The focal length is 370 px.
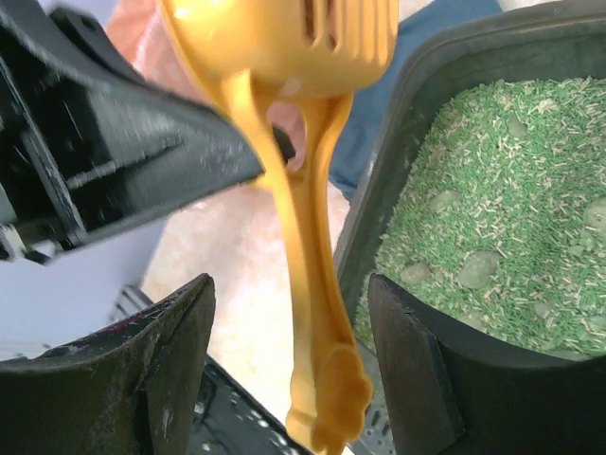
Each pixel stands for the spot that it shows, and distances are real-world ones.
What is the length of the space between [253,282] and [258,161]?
404mm

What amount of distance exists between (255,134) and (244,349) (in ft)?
1.369

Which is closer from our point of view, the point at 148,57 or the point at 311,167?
the point at 311,167

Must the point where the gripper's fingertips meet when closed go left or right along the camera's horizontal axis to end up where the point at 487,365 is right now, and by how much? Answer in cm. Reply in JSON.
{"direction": "right", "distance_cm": 3.3}

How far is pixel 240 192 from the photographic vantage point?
61.3 centimetres

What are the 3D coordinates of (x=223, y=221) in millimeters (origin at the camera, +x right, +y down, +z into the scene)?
(-131, -15, 617)

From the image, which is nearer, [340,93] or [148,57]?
[340,93]

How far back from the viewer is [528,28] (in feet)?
0.803

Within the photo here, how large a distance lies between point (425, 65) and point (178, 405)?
307 mm

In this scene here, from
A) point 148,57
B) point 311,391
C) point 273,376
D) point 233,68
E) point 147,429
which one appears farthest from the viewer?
point 273,376

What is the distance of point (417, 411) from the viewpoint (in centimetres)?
9.0

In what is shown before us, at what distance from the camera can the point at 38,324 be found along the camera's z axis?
0.696 m

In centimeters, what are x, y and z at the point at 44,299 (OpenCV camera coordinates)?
(-48.7, 12.9, 69.3)

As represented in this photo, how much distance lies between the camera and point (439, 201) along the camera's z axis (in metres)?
0.332

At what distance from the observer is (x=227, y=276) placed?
564 millimetres

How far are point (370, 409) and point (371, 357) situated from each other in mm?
42

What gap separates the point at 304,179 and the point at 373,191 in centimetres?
20.1

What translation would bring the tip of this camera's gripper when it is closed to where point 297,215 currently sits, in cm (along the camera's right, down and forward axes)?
(0.2, -2.5, -1.8)

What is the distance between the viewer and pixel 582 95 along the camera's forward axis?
11.32 inches

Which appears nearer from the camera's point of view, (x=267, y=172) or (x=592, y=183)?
(x=267, y=172)

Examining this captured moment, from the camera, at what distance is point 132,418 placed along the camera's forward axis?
0.074m

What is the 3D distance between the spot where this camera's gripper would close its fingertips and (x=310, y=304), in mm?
17

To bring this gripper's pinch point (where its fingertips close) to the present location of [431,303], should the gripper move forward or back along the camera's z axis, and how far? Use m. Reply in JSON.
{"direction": "forward", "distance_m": 0.169}

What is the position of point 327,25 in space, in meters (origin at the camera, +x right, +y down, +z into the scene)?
(0.007, -0.062, 0.111)

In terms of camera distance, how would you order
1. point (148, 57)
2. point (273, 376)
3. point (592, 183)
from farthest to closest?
point (273, 376) > point (148, 57) > point (592, 183)

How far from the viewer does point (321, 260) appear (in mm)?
139

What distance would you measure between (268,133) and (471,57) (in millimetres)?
277
